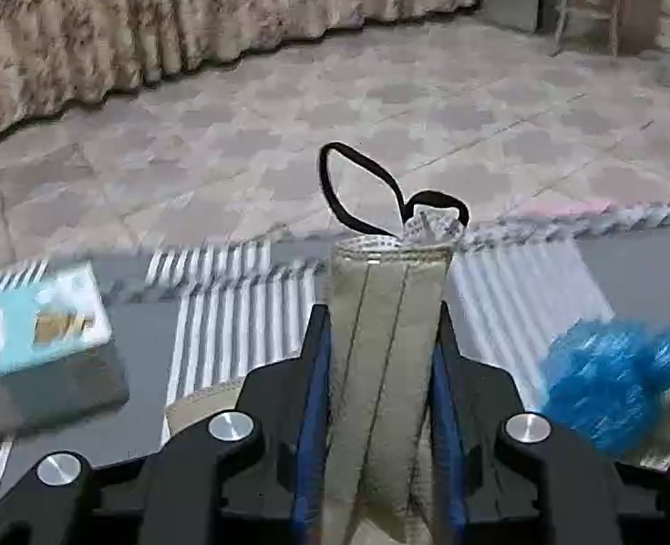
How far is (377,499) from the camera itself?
0.095 meters

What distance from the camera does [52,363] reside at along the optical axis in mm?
260

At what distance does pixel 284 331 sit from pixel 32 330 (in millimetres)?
145

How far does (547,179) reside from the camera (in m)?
1.365

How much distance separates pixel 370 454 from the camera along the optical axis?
0.096m

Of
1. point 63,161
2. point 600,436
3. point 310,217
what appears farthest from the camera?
point 63,161

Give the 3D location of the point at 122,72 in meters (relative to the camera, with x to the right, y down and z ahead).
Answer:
(-0.841, -0.748, 1.984)

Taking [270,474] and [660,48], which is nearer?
[270,474]

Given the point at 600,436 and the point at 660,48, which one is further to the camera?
the point at 660,48

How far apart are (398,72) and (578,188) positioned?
100.9cm

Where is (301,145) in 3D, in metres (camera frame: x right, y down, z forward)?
(-0.100, -0.367, 1.605)

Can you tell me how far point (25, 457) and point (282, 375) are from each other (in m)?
0.240

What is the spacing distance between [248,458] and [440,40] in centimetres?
259.8

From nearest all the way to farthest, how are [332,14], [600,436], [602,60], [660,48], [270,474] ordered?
[270,474] → [600,436] → [660,48] → [602,60] → [332,14]

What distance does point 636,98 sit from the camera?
68.94 inches

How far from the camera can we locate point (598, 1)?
2.151 metres

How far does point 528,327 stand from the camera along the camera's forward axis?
314mm

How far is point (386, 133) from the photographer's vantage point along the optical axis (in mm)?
1635

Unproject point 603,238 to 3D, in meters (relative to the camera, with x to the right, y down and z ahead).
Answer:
(0.190, -0.020, 0.368)

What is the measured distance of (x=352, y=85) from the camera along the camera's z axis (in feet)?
6.464

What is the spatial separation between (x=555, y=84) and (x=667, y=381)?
77.01 inches

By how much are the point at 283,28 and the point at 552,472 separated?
2.521 m

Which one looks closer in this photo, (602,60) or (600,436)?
(600,436)
